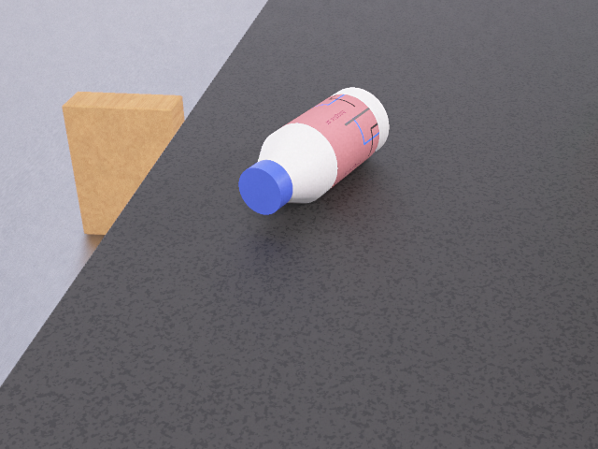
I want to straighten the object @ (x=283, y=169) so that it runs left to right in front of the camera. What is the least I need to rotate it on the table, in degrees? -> 59
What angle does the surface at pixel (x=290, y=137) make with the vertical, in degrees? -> 64
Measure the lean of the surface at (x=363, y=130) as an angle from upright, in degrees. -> 25
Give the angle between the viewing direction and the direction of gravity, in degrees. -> 60
